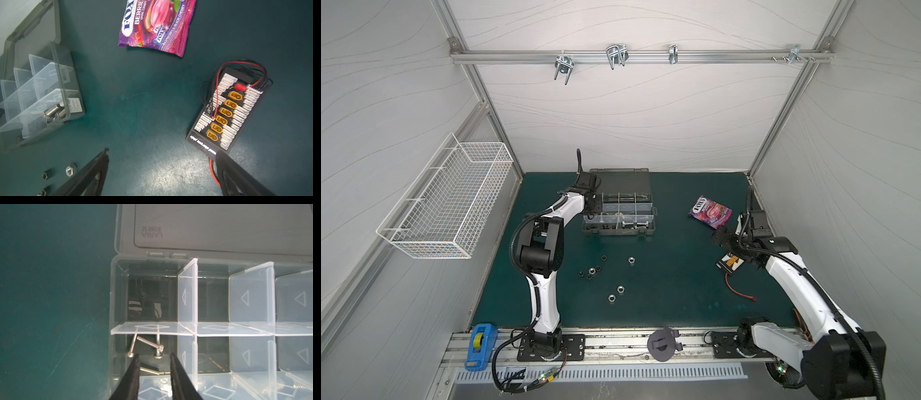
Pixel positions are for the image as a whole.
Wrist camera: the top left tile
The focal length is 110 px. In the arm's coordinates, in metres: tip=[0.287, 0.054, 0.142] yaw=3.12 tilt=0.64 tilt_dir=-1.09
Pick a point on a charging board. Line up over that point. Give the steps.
Charging board: at (233, 110)
Going straight down, the gripper lands at: (182, 127)
Gap right in the picture ≈ 0.083 m
Gap up in the picture ≈ 0.034 m
Picture right, in the arm's axes = (cos(yaw), sin(yaw)) = (cos(3.12), sin(3.12)) = (-1.000, 0.022)
Picture up, in the arm's axes = (-sin(yaw), cos(yaw)) = (-0.022, -1.000)
Move = gap right × picture right + gap up × picture up = 0.083 × (-1.000, 0.022) + 0.034 × (-0.022, -1.000) = (-0.084, -0.032) m
Goal = tip + move = (0.287, 0.054) + (-0.084, -0.032) = (0.203, 0.022) m
Distance to move = √((-0.084)² + (-0.032)²) = 0.090 m
Already lined up (within 0.02 m)? 0.090 ≥ 0.02, so no
